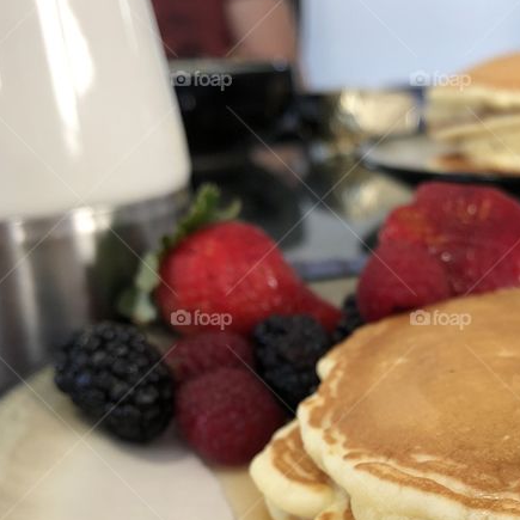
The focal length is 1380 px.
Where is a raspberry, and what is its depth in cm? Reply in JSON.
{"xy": [227, 415], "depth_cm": 27.5}
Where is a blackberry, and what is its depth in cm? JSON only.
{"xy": [117, 380], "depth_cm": 27.6}
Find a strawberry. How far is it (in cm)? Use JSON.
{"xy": [458, 250], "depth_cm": 30.1}
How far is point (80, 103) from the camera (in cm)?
29.6
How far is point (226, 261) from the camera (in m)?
0.304
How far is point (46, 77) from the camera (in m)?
0.290
